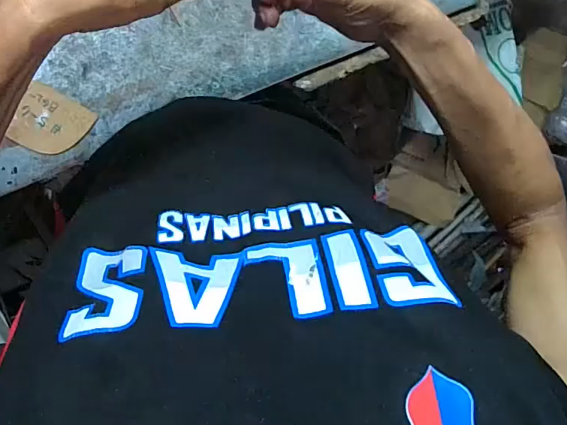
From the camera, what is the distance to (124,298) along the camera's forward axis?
0.826ft

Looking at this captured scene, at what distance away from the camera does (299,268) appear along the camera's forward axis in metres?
0.272

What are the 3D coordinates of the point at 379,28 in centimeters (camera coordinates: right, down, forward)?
(6.9, -12.3, 29.7)

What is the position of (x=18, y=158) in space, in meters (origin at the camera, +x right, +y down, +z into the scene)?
(-0.292, -0.050, 0.450)

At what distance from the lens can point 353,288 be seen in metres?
0.252

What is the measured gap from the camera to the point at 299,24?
506 millimetres

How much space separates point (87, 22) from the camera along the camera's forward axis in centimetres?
21.4

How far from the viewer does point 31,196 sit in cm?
48.5

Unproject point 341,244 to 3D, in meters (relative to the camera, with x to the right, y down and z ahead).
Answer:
(0.036, 0.020, 0.285)

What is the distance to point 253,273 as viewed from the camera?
10.64 inches

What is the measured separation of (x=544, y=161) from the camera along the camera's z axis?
0.344m

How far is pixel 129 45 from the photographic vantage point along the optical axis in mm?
461
